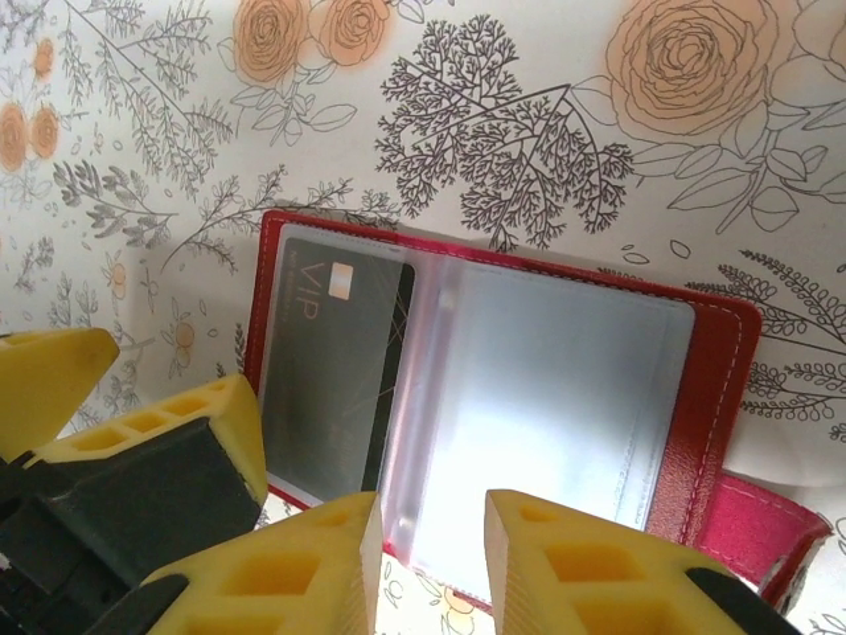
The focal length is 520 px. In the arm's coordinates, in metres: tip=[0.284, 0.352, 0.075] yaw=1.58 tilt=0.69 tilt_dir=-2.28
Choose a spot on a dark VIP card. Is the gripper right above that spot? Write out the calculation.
Dark VIP card: pixel (341, 300)
Where the gripper would land: (544, 442)
Gap right in the image ≈ -0.063 m
Gap up in the image ≈ 0.042 m
Image right, in the arm's axes = (cos(yaw), sin(yaw)) = (cos(1.58), sin(1.58)) = (-0.009, 1.000)
Image up, in the arm's axes = (-sin(yaw), cos(yaw)) = (-1.000, -0.009)
Move = gap right · image right + gap up · image up = -0.063 · (-0.009, 1.000) + 0.042 · (-1.000, -0.009) = (-0.041, -0.063) m
Target = tip + move = (0.284, 0.352) + (-0.041, -0.063) = (0.243, 0.289) m
Length of the move = √((-0.041)² + (-0.063)²) = 0.075 m
Lined up (within 0.02 m)? 0.075 ≥ 0.02, so no
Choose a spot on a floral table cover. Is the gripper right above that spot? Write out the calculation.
Floral table cover: pixel (656, 139)
Where the gripper would land: (544, 442)
Gap right in the image ≈ 0.031 m
Gap up in the image ≈ 0.079 m
Image right, in the arm's axes = (cos(yaw), sin(yaw)) = (cos(1.58), sin(1.58)) = (-0.009, 1.000)
Image up, in the arm's axes = (-sin(yaw), cos(yaw)) = (-1.000, -0.009)
Move = gap right · image right + gap up · image up = 0.031 · (-0.009, 1.000) + 0.079 · (-1.000, -0.009) = (-0.079, 0.030) m
Target = tip + move = (0.284, 0.352) + (-0.079, 0.030) = (0.205, 0.382) m
Length of the move = √((-0.079)² + 0.030²) = 0.085 m
Lined up (within 0.02 m)? 0.085 ≥ 0.02, so no
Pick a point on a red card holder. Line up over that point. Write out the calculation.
Red card holder: pixel (692, 486)
Where the gripper would land: (544, 442)
Gap right in the image ≈ 0.037 m
Gap up in the image ≈ -0.006 m
Image right, in the arm's axes = (cos(yaw), sin(yaw)) = (cos(1.58), sin(1.58)) = (-0.009, 1.000)
Image up, in the arm's axes = (-sin(yaw), cos(yaw)) = (-1.000, -0.009)
Move = gap right · image right + gap up · image up = 0.037 · (-0.009, 1.000) + (-0.006) · (-1.000, -0.009) = (0.006, 0.037) m
Target = tip + move = (0.284, 0.352) + (0.006, 0.037) = (0.290, 0.389) m
Length of the move = √(0.006² + 0.037²) = 0.037 m
Lined up to begin with (within 0.02 m)? 0.037 ≥ 0.02, so no
